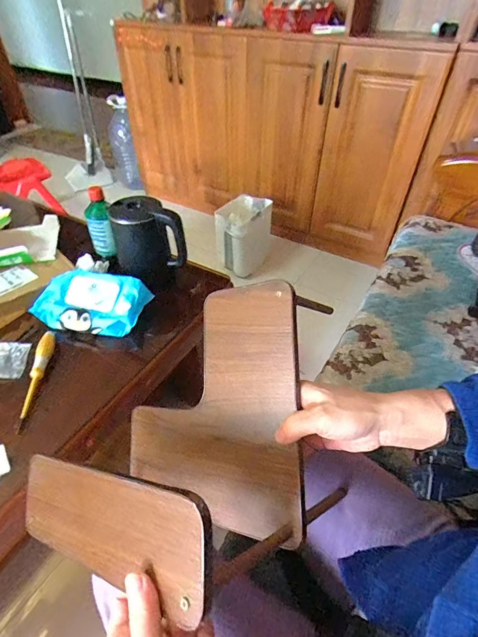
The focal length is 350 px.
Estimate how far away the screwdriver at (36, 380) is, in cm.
61.8
